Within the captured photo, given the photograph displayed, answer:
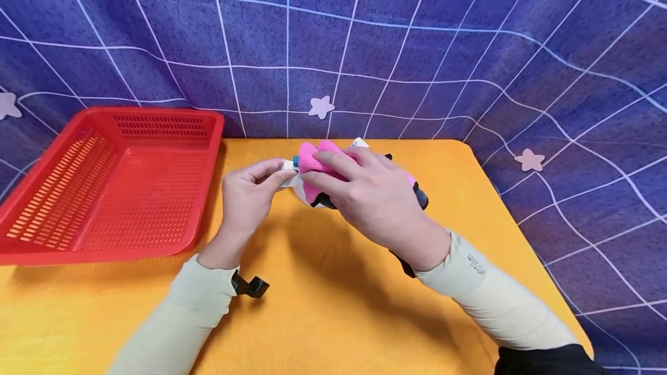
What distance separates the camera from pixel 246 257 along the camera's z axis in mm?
456

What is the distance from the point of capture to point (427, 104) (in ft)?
1.953

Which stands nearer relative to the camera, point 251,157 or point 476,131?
point 251,157

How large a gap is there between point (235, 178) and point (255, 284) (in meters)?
0.166

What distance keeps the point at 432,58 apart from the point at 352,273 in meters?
0.495

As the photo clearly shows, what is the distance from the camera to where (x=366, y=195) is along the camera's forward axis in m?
0.239

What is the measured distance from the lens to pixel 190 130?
558mm

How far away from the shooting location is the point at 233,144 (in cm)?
62.2

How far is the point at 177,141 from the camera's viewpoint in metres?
0.572

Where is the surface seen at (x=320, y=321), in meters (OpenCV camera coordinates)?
(-0.033, 0.246, 0.412)

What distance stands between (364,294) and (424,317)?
4.38 inches

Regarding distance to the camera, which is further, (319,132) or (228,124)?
(319,132)

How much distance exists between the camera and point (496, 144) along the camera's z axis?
654 millimetres

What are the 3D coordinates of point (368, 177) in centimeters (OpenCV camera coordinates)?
(2.9, -1.1, 24.4)

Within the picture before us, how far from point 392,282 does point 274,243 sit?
0.771ft

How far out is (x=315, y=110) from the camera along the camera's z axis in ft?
1.916

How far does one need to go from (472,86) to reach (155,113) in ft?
2.372

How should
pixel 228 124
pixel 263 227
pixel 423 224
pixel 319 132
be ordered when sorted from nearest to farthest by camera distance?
pixel 423 224 < pixel 263 227 < pixel 228 124 < pixel 319 132

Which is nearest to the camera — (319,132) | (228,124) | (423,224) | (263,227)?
(423,224)

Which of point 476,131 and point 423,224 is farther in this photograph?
point 476,131

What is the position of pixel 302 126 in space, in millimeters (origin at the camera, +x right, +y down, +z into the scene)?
(-94, -169, 621)

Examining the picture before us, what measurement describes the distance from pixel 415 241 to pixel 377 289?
0.247 meters

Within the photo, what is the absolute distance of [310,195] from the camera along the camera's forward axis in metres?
0.302
